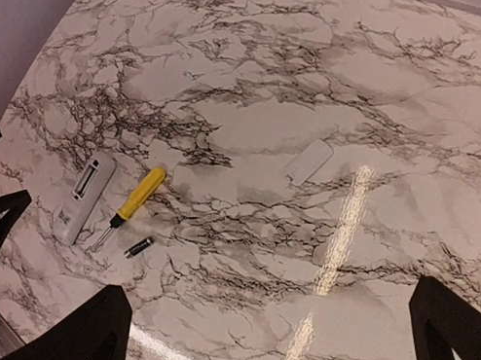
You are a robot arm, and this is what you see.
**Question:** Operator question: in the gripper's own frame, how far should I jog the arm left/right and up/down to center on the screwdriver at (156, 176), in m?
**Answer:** Left: 0.136 m / down: 0.139 m

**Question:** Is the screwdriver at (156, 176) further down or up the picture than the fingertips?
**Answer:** Up

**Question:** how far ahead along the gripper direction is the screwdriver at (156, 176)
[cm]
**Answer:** About 27.9 cm

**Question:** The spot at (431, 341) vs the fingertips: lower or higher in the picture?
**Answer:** Lower

